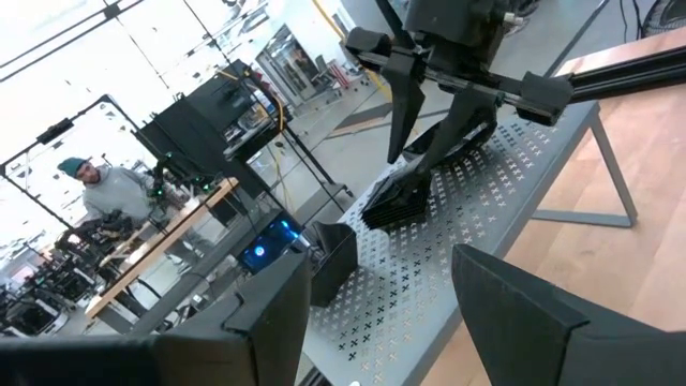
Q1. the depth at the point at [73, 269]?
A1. Roughly 8.3 ft.

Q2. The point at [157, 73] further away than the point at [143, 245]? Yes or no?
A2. Yes.

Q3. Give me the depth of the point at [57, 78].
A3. Roughly 9.1 ft.

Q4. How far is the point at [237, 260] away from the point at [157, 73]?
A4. Roughly 6.7 ft.

